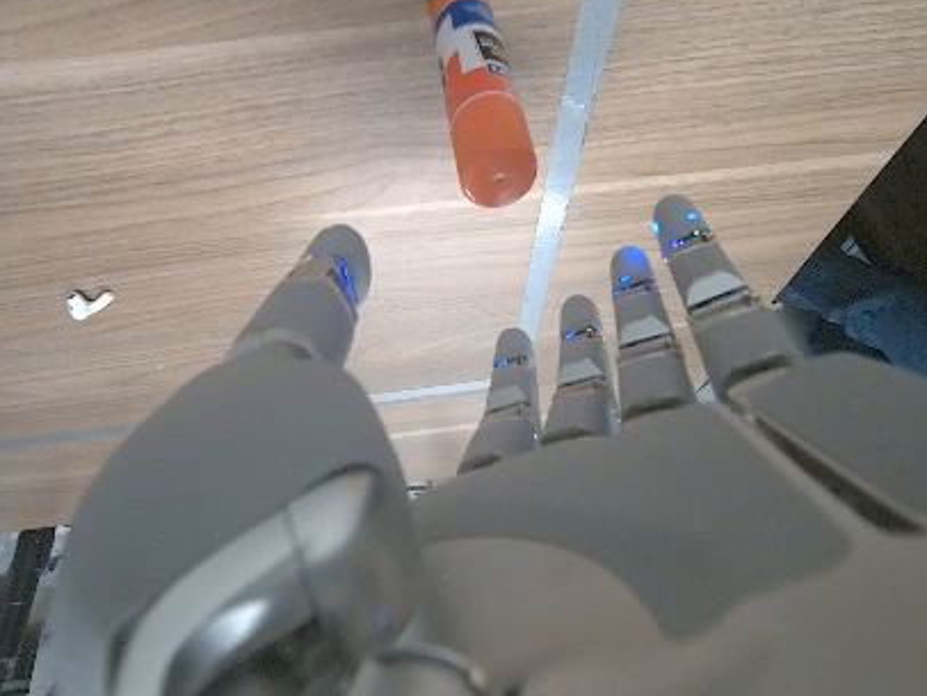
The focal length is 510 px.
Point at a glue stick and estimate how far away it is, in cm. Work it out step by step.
Location: (489, 133)
Opposite edges: (446, 99), (510, 83)
Span in pixels = √((510 - 446)² + (99 - 83)²) = 66 px
Actual span ≈ 2.3 cm
Distance = focal length · actual span / span in pixels = 510 · 2.3 / 66 = 17.8 cm
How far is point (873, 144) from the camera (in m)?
0.315
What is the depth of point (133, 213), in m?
0.301
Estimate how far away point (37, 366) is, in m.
0.415
